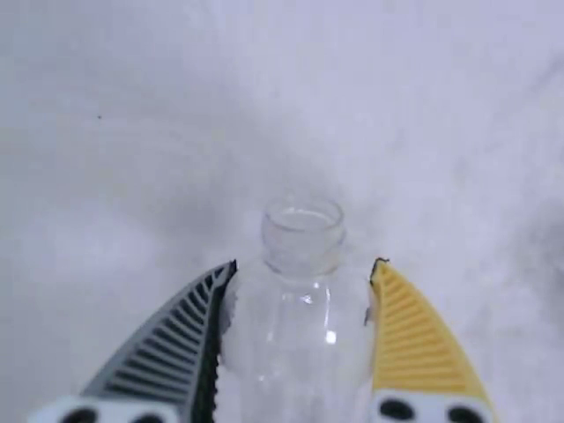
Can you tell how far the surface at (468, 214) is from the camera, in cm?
The surface at (468, 214) lies at roughly 14 centimetres from the camera.
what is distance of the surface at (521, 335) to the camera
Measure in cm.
The distance between the lens and the surface at (521, 335) is 15 centimetres.
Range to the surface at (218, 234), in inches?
Along the camera's viewing axis, the surface at (218, 234) is 5 inches out.
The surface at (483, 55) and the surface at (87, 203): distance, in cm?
Taking depth into account, the surface at (483, 55) and the surface at (87, 203) are 14 centimetres apart.
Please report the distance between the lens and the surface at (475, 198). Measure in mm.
The surface at (475, 198) sits 134 millimetres from the camera.
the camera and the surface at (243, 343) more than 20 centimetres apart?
nope
